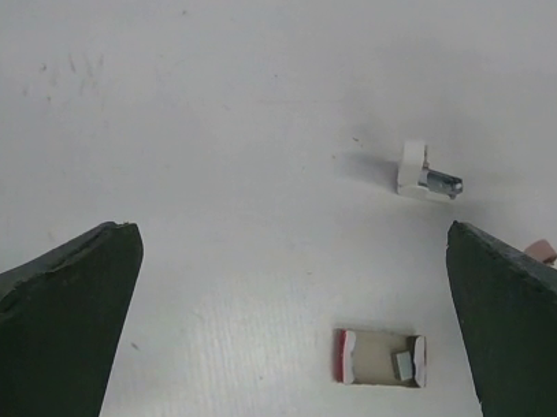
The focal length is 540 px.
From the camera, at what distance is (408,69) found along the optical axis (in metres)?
0.488

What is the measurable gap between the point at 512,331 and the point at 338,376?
0.315 metres

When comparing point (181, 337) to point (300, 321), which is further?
point (300, 321)

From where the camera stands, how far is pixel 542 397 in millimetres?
93

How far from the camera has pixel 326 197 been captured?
432mm

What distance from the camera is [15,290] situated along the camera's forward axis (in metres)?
0.095

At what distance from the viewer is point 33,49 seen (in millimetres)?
380

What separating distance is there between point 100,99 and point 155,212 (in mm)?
93

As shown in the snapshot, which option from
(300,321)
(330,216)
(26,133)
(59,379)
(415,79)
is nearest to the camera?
(59,379)

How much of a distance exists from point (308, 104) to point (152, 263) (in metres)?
0.181

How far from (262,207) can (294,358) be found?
0.113 meters

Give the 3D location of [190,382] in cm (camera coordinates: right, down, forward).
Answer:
(-5.8, 11.6, 36.9)

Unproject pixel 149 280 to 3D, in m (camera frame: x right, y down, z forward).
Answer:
(-0.088, 0.049, 0.374)

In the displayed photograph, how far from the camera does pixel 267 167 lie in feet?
1.380

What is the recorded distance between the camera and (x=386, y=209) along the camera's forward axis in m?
0.448

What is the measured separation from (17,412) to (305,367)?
0.323 metres

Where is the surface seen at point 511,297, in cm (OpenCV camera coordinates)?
(4.6, 1.7, 10.6)

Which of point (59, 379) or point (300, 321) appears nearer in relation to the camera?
point (59, 379)

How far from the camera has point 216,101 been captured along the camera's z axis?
418mm

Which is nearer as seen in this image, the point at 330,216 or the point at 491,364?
the point at 491,364

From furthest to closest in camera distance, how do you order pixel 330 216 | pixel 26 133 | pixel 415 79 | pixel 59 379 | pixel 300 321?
pixel 415 79
pixel 330 216
pixel 300 321
pixel 26 133
pixel 59 379

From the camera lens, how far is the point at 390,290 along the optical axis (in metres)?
0.433

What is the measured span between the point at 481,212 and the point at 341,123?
0.152 m
